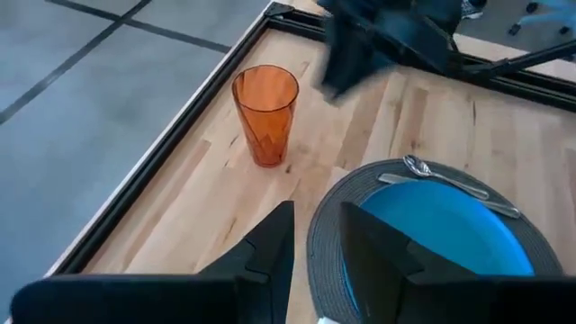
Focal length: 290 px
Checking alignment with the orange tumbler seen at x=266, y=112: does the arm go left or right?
left
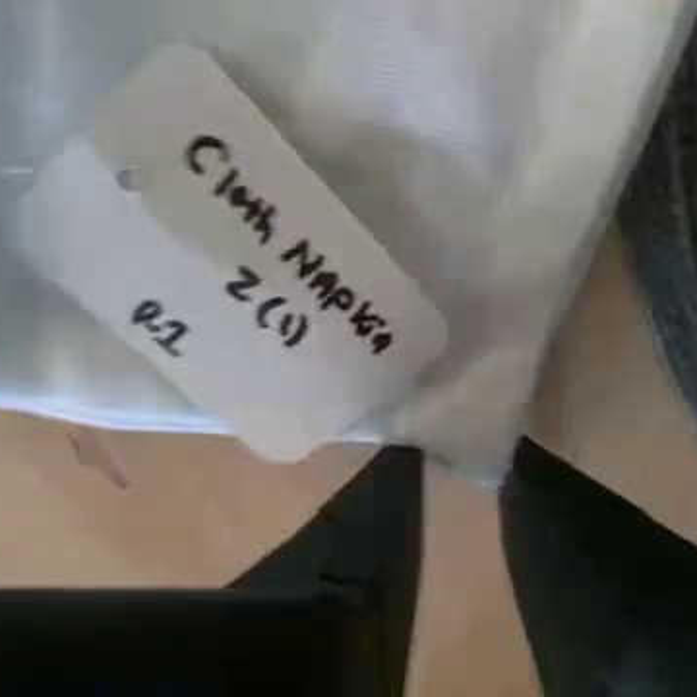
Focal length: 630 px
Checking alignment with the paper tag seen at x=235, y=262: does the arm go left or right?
left
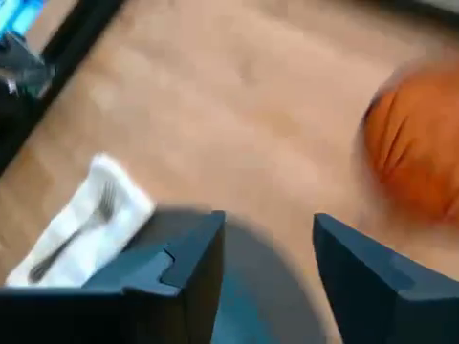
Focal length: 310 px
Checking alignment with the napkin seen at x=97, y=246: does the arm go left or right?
left
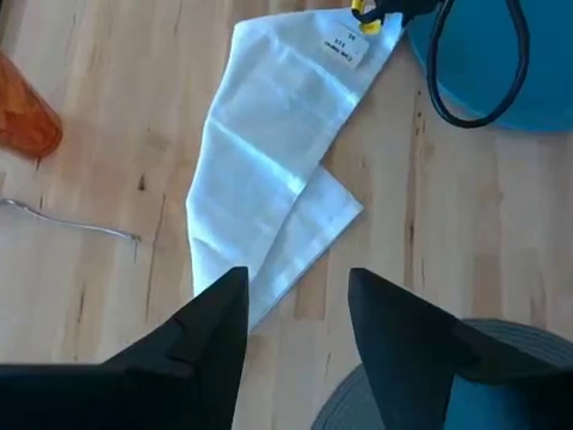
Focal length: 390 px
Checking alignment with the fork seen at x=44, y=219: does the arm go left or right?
left
